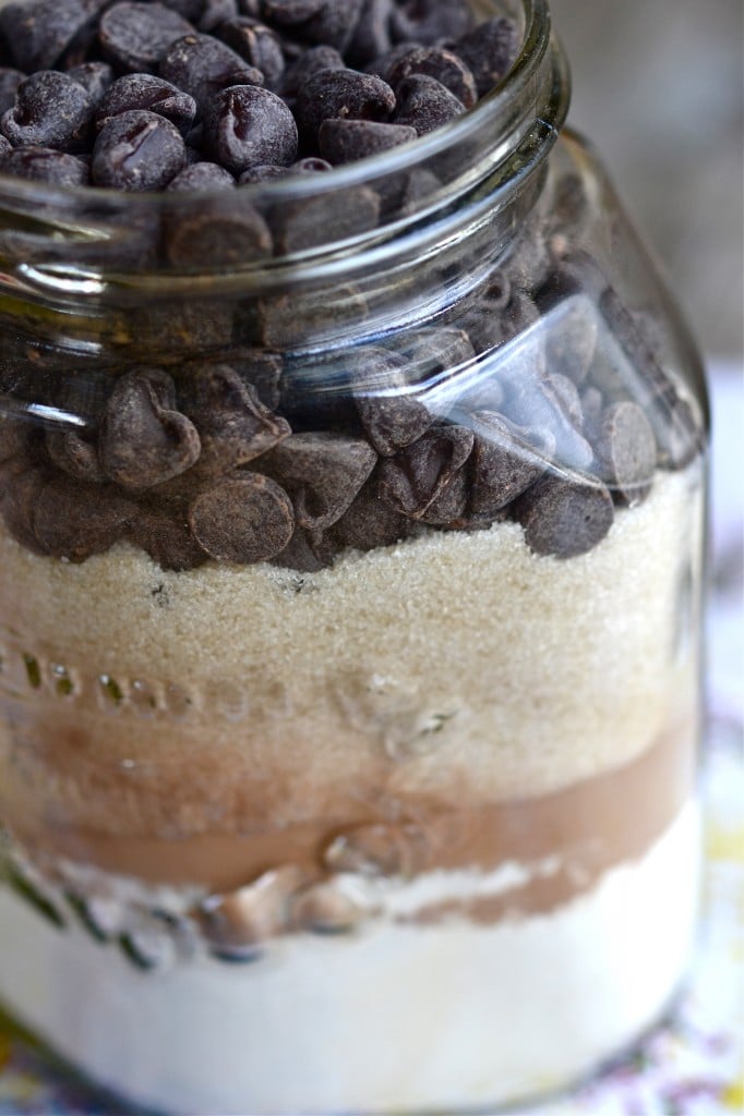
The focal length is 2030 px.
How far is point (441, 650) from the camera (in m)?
0.214
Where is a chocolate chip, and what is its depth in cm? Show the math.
Position in the image: (145, 431)
Endpoints: (142, 368), (148, 486)
Apparent size = √((148 − 142)² + (486 − 368)²) = 118 px
Physical size ≈ 1.1 cm
Distance = focal length × physical size ÷ apparent size = 2030 × 1.1 ÷ 118 = 18.9 cm
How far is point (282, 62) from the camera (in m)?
0.220
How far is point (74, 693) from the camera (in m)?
0.218
